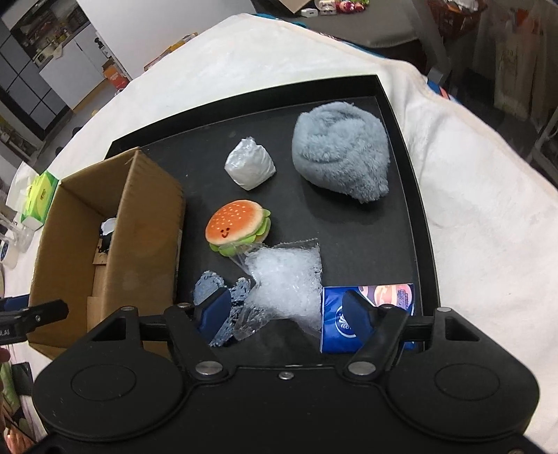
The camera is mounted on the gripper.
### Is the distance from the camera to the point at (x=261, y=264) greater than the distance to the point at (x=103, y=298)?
Yes.

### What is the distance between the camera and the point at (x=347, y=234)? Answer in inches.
Approximately 9.1 inches.

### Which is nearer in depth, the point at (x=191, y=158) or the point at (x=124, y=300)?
The point at (x=124, y=300).

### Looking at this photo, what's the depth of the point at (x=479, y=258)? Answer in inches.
Approximately 7.4 inches.

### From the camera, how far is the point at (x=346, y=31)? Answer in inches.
Approximately 17.5 inches.

